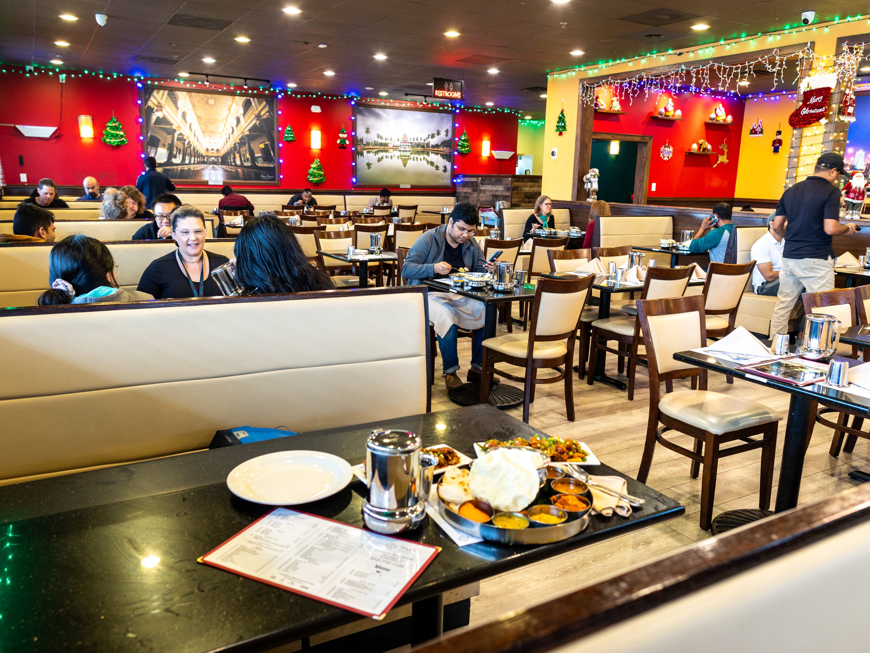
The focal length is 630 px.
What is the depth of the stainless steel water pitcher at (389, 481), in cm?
114.3
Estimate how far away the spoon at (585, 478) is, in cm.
130.9
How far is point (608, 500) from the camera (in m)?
1.232
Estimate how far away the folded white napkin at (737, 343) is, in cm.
261.3
